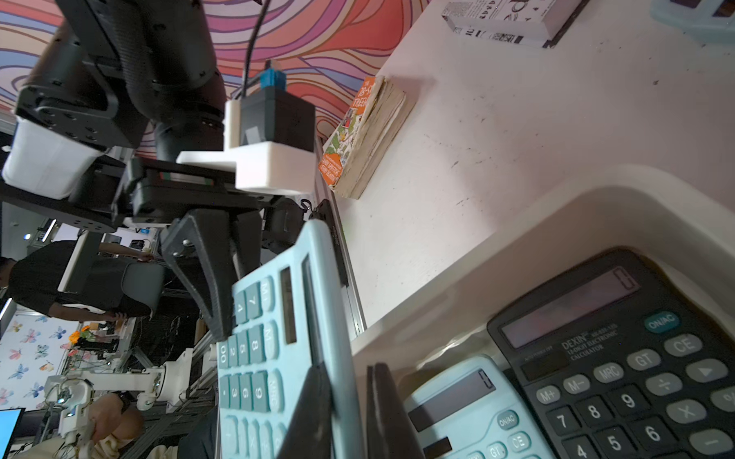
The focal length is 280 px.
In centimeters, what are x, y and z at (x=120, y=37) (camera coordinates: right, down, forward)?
(-14.5, -10.5, 15.3)

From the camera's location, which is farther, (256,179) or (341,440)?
(256,179)

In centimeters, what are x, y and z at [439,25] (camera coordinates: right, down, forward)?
(12.9, -34.5, 49.7)

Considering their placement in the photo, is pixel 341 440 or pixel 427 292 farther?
pixel 427 292

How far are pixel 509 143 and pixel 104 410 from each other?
117.8 cm

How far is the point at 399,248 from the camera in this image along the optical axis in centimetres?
43.2

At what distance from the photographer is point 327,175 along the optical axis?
0.529 meters

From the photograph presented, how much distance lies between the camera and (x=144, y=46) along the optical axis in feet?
0.525

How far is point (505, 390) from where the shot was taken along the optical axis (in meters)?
0.237

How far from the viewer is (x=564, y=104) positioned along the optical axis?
0.313m

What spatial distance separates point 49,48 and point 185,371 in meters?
0.950

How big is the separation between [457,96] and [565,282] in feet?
1.006

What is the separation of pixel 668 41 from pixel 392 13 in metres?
0.462

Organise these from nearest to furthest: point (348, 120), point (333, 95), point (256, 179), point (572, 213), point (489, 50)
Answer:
point (256, 179), point (572, 213), point (489, 50), point (348, 120), point (333, 95)

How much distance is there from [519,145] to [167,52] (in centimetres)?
35.2

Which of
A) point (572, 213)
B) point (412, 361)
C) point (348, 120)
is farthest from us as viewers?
point (348, 120)

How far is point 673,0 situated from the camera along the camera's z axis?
23.6 centimetres

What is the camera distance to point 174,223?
18.1 centimetres

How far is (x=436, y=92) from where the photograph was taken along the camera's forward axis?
18.02 inches

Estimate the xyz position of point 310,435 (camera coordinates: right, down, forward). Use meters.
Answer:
(-0.013, 0.045, 0.065)

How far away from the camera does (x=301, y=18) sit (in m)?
0.532

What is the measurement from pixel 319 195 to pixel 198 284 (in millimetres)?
460
